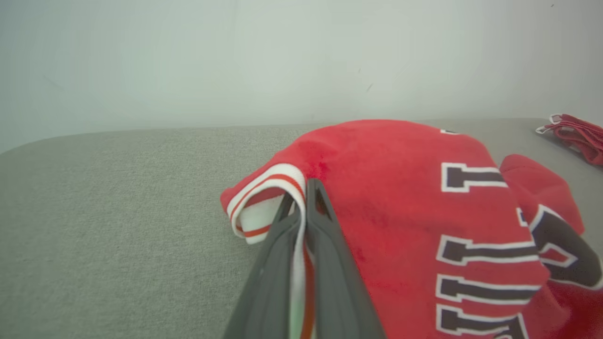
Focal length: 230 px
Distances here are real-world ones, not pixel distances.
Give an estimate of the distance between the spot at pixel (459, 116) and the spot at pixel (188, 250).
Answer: ~70.0 centimeters
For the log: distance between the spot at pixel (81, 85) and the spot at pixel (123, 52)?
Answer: ~10.1 centimeters
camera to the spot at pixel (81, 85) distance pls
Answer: ~36.6 centimeters
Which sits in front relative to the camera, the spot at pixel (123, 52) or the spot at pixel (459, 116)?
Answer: the spot at pixel (123, 52)
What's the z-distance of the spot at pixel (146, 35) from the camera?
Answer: ~34.7 centimeters
